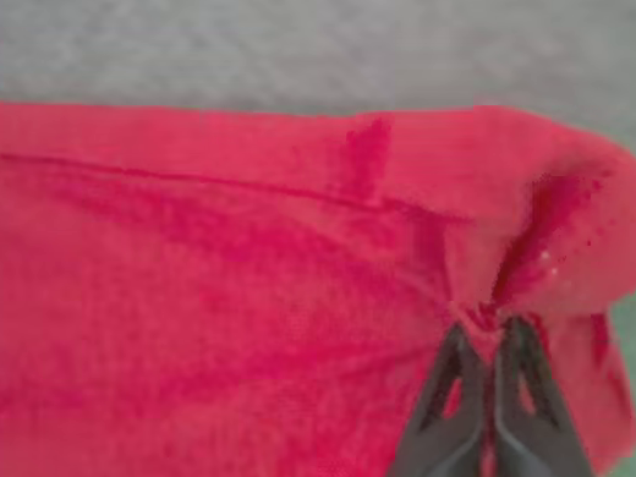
> Give the depth of the surface at <76, 394> relative to the camera. Answer in centimeters. Reply in plain English.
Measured from the camera, the surface at <76, 394> is 14.2 centimeters away.
> Is the gap between the camera and the surface at <469, 66> smaller than 6 centimeters?
no
> Need to know the nearer one: the surface at <55, 352> or the surface at <538, 36>. Reply in plain English.
Of the surface at <55, 352> and the surface at <538, 36>, the lower depth value goes to the surface at <538, 36>.
> I want to know how far the surface at <36, 86> is from the camera. Answer in centimeters. Reply in plain English.
The camera depth at the surface at <36, 86> is 14.0 centimeters.
> Camera-to-surface at <380, 78> range, in centimeters? Reply in plain English.
The distance between the lens and the surface at <380, 78> is 11.0 centimeters.
> distance from camera to the surface at <246, 33>, in centimeters? Reply in plain English.
Relative to the camera, the surface at <246, 33> sits at a depth of 12.1 centimeters.
